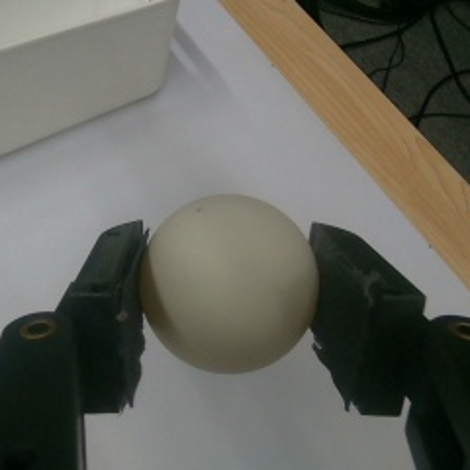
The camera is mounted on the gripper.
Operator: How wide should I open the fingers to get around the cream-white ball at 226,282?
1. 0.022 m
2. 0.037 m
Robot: 2.
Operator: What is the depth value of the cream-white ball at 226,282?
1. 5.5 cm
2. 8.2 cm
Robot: 2.
